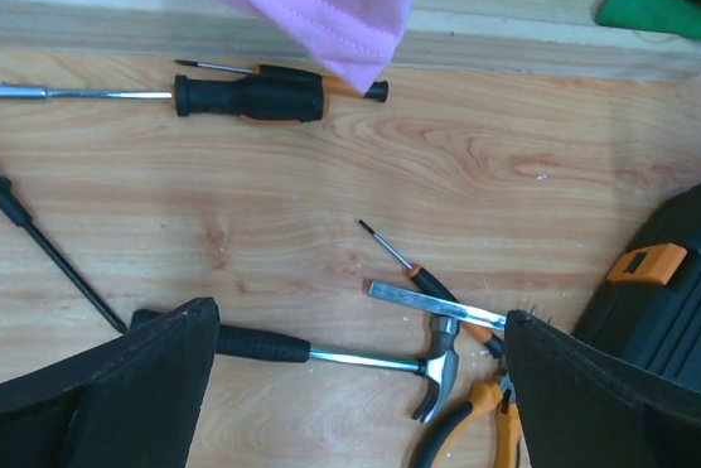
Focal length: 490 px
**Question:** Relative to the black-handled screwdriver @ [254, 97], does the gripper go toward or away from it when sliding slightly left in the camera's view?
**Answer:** toward

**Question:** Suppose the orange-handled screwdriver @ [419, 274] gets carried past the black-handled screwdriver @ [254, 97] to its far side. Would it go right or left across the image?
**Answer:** left

